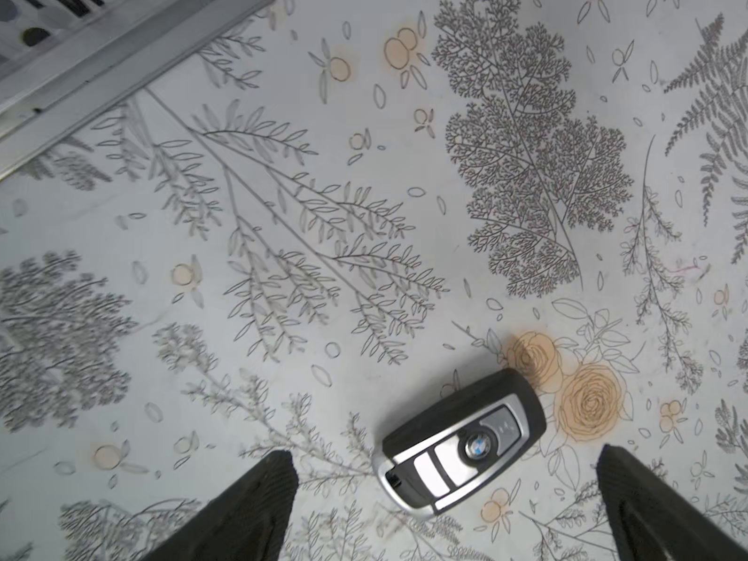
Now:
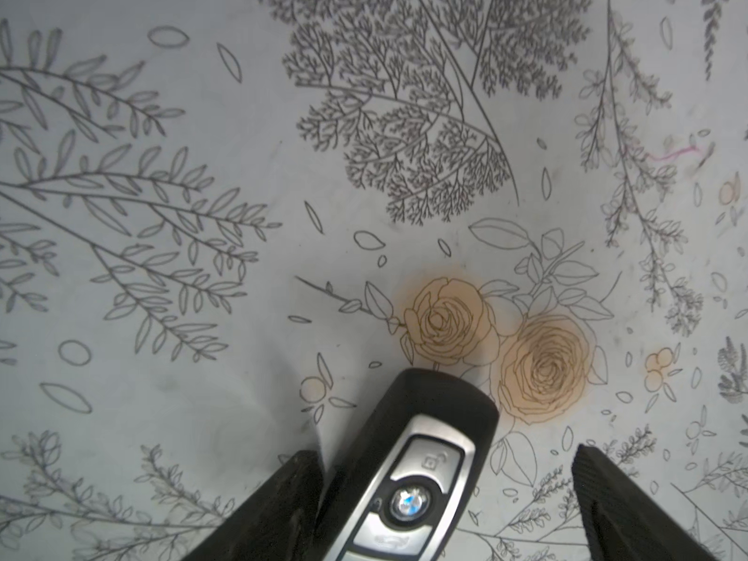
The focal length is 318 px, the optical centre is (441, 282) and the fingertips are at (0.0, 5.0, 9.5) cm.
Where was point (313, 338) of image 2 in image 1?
[453, 359]
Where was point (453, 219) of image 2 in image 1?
[543, 296]
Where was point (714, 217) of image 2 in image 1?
[710, 312]
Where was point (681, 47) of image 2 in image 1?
[687, 207]
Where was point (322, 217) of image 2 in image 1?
[471, 288]
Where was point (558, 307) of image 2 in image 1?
[602, 360]
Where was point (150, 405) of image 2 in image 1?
[360, 387]
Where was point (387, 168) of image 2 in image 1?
[510, 264]
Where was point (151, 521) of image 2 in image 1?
[342, 463]
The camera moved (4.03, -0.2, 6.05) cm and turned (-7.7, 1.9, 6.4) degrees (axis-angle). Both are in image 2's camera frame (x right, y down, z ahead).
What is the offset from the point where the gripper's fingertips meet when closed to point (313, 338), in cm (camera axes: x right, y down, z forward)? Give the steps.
Match in image 1: (453, 359)
Lens distortion: small
Corrected for the turn = (453, 359) rotated by (7.7, -1.9, -6.4) degrees = (448, 314)
Shift in x = 448 - 313 = 135 px
Pixels from centre = 448 - 441 = 7 px
Depth = (focal length * move right - pixels from centre * move ahead) / shift = (318 * 4.03 - 7 * 6.05) / 135 = (1281.54 - 42.35) / 135 = 1239.19 / 135 = 9.2 cm
Right of the camera = (x - centre x) * depth / focal length = (313 - 441) * 9.2 / 318 = -3.7 cm
Down from the camera = (y - centre y) * depth / focal length = (338 - 282) * 9.2 / 318 = 1.6 cm
From the fingertips = (right, down, depth) - fingertips = (-3.7, 1.6, 9.2) - (0.0, 5.0, 9.5) = (-3.7, -3.4, -0.3) cm
Between the fingers? no
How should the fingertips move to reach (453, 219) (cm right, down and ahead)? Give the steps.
Match in image 1: (543, 296)
Lens distortion: small
Corrected for the turn = (543, 296) rotated by (7.7, -1.9, -6.4) degrees = (531, 242)
Shift in x = 531 - 453 = 78 px
Pixels from centre = 531 - 441 = 90 px
Depth = (focal length * move right - pixels from centre * move ahead) / shift = (318 * 4.03 - 90 * 6.05) / 78 = (1281.54 - 544.5) / 78 = 737.04 / 78 = 9.4 cm
Right of the camera = (x - centre x) * depth / focal length = (453 - 441) * 9.4 / 318 = 0.4 cm
Down from the camera = (y - centre y) * depth / focal length = (219 - 282) * 9.4 / 318 = -1.9 cm
From the fingertips = (right, down, depth) - fingertips = (0.4, -1.9, 9.4) - (0.0, 5.0, 9.5) = (0.4, -6.9, -0.1) cm
Between the fingers? no
